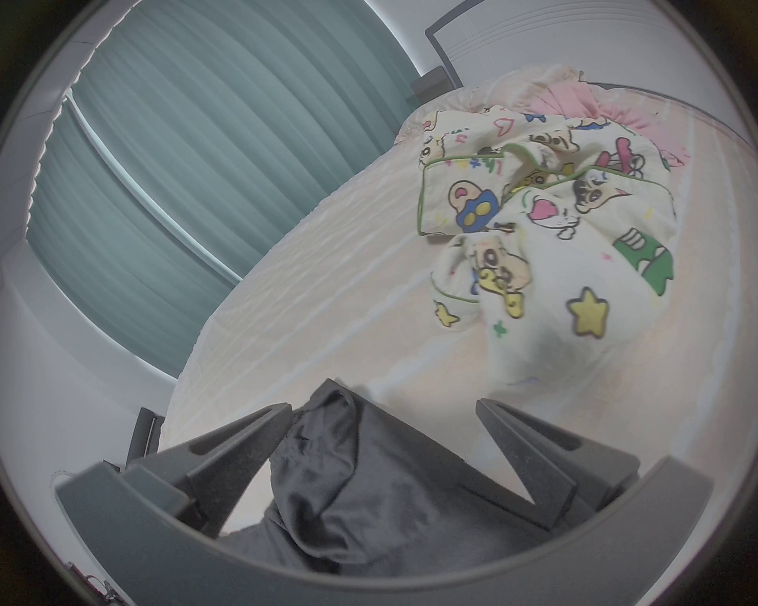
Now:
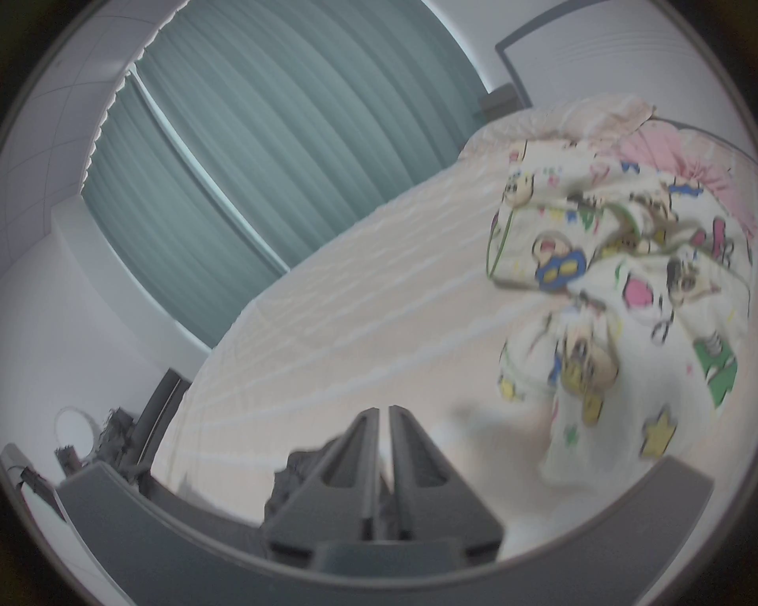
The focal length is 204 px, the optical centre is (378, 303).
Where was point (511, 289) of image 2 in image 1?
[442, 241]
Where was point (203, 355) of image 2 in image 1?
[170, 385]
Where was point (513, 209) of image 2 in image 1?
[425, 167]
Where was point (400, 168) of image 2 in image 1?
[340, 160]
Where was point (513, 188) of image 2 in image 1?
[427, 152]
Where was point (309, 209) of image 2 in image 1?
[254, 213]
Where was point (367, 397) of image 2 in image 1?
[329, 365]
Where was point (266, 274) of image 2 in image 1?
[219, 288]
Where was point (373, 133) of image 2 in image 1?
[309, 129]
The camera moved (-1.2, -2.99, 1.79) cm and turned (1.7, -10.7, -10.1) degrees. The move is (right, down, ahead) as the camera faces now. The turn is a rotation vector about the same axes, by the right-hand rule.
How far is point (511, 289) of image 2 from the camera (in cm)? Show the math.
In image 1: (442, 241)
Lens distortion: too large to triangulate
Depth by eye ~ 17.8 cm
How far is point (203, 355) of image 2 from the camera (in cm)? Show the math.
In image 1: (170, 385)
Lens distortion: too large to triangulate
Depth by eye ~ 182.5 cm
